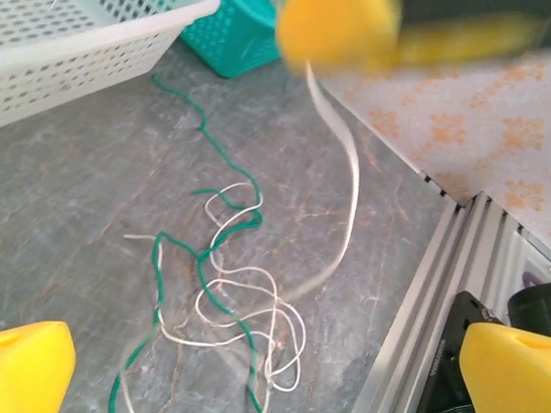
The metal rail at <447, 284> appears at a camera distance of 44.9 centimeters.
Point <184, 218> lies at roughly 33.3 centimeters from the camera.
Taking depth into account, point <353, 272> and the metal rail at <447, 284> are 13.2 centimeters apart.
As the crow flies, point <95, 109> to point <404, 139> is 45.6 centimeters.
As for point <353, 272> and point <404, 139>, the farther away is point <404, 139>.
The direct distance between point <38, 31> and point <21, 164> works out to 15.1 centimeters.
